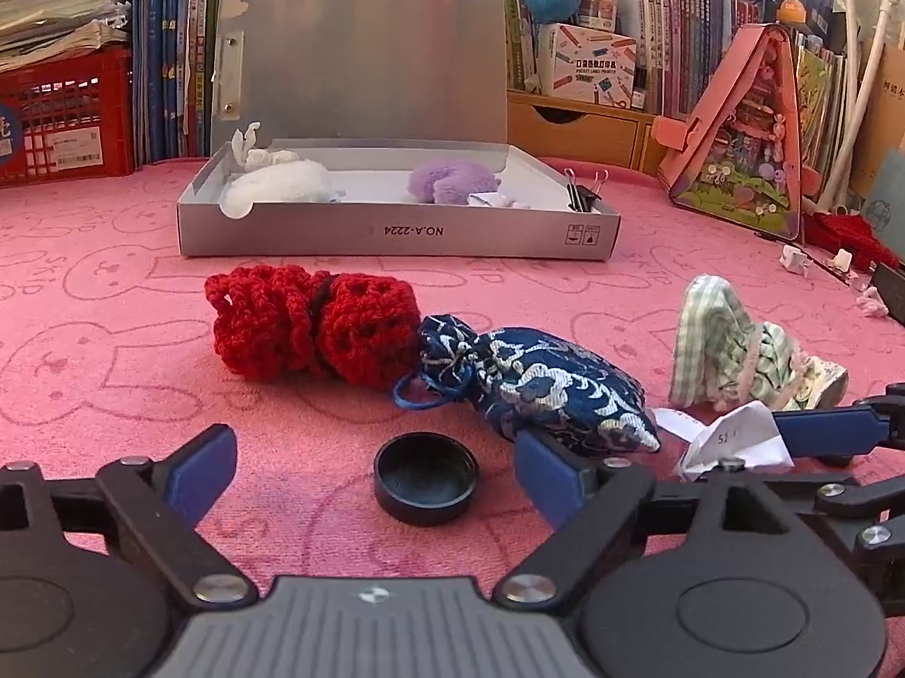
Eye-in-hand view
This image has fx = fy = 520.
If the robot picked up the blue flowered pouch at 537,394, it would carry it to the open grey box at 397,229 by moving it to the left in the frame.
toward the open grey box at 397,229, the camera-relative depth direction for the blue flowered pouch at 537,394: farther
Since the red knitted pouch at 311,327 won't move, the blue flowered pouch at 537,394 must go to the left in the image to meet it.
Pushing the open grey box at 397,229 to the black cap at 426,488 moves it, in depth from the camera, closer
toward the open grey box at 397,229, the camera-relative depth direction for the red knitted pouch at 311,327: farther
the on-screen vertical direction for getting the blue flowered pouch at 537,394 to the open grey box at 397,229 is up
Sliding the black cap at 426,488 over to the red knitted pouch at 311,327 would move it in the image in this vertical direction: up.
